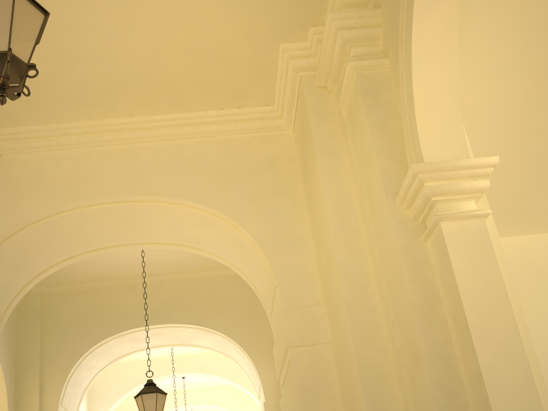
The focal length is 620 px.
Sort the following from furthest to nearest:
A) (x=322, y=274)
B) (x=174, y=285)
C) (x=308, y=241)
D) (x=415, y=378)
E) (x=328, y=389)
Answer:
(x=174, y=285) → (x=308, y=241) → (x=322, y=274) → (x=328, y=389) → (x=415, y=378)

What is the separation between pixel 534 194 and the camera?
36.2ft

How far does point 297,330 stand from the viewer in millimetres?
6502

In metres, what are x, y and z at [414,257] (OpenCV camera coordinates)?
(1.14, 0.43, 5.07)

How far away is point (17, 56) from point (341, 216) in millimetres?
3475

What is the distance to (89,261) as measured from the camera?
10667mm

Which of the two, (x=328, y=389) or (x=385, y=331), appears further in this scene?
(x=328, y=389)

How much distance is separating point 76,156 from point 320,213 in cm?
312

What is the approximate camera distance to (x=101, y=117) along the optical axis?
7497 millimetres

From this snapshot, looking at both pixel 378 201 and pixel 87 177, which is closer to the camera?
pixel 378 201

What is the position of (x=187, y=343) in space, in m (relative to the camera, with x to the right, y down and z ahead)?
(-1.73, 2.76, 12.13)

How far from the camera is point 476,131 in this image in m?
9.09

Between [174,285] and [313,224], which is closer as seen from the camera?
[313,224]

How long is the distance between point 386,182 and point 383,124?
0.61 metres

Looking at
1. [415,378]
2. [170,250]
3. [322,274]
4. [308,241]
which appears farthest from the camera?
[170,250]

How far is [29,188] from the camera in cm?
724

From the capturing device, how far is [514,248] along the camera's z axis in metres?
12.3

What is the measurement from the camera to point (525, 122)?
909cm

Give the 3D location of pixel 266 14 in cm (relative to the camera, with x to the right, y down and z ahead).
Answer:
(-8, -192, 655)

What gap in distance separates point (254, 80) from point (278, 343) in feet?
10.0

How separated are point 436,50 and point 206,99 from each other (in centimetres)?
314

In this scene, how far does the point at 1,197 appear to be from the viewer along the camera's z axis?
23.5ft

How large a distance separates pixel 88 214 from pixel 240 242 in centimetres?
189
